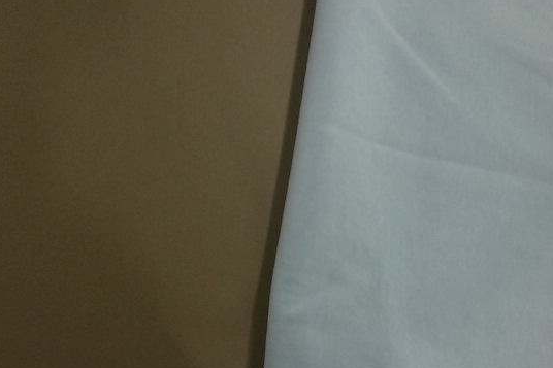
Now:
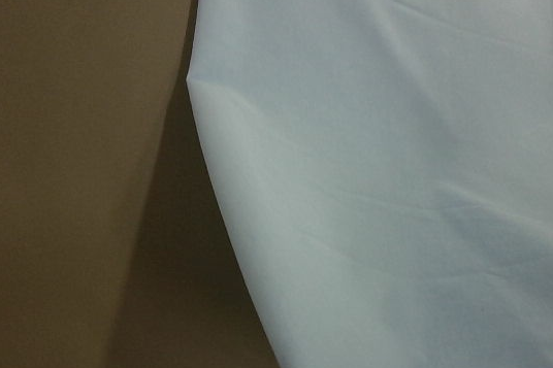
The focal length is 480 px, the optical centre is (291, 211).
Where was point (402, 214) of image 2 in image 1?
out of view
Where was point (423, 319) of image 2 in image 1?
out of view
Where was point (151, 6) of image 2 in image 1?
out of view
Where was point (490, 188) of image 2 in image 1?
out of view
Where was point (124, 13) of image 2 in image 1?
out of view
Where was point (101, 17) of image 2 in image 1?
out of view
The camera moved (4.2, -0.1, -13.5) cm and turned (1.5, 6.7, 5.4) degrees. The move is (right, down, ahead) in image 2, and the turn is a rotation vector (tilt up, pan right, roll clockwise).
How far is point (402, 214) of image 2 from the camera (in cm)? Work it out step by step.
In image 1: out of view, so can't triangulate
Depth by eye ≈ 34.3 cm
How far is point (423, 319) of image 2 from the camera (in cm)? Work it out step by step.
In image 1: out of view, so can't triangulate
Depth by eye ≈ 32.6 cm
